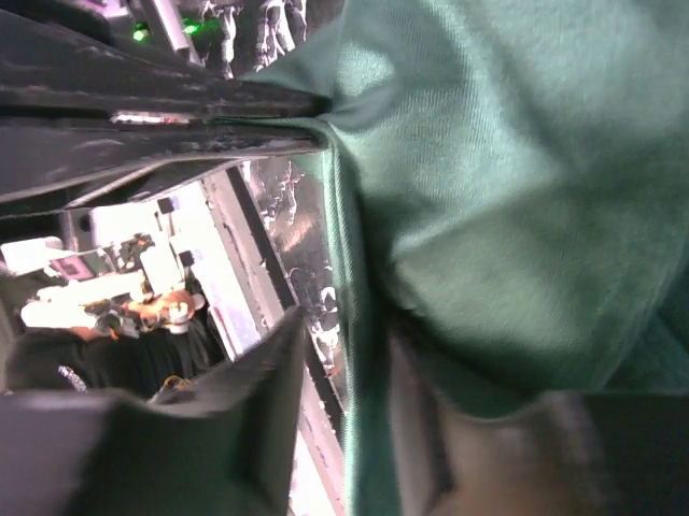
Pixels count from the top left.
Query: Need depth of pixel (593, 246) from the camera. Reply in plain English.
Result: The z-distance from the camera to pixel (593, 246) is 7.6 centimeters.
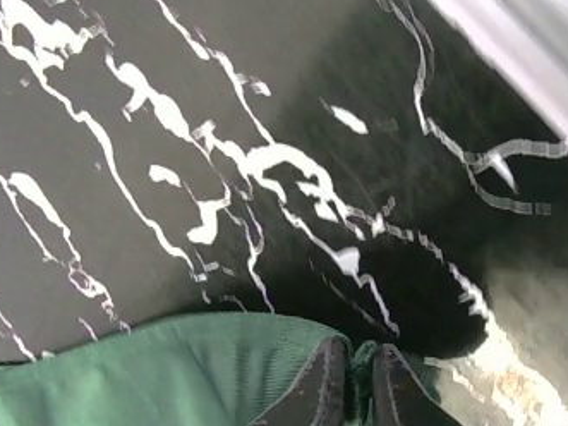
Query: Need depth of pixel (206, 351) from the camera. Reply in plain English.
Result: The z-distance from the camera to pixel (206, 351) is 23.0 centimeters.
